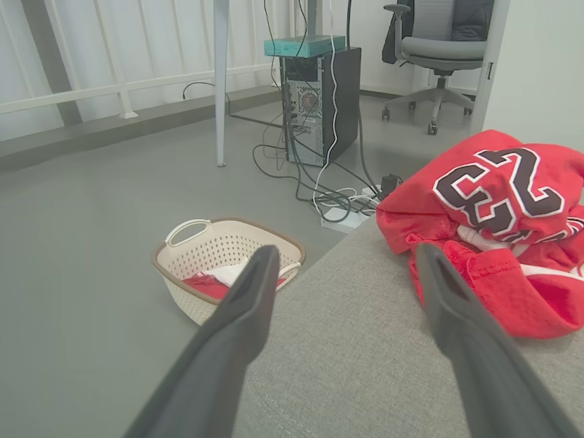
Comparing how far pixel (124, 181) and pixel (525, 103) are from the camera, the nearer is pixel (525, 103).
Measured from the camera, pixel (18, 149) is 5.6 feet away.
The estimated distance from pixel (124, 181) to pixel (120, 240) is 1.5 feet.
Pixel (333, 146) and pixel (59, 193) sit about 3.6 feet from each other.
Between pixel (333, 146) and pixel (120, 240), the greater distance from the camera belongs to pixel (333, 146).
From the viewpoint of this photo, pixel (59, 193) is 4.8 feet away.
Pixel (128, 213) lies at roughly 4.2 feet from the camera.
